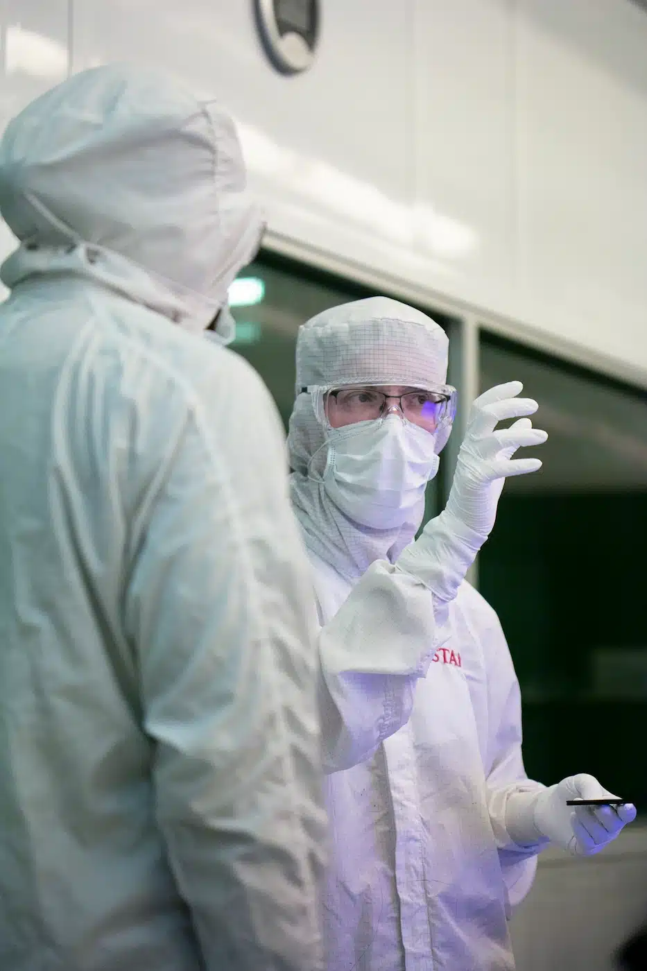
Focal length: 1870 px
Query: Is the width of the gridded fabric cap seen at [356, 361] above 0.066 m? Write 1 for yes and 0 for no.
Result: 1
